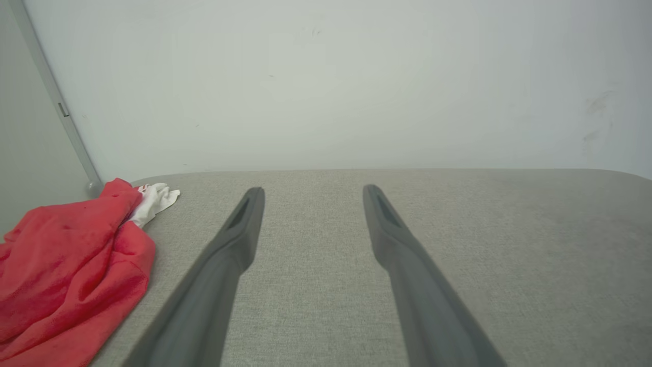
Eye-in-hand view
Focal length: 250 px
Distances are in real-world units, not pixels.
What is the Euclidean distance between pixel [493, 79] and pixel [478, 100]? about 2.2 inches
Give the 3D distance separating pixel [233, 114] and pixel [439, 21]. about 20.6 inches
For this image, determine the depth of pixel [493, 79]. about 23.1 inches
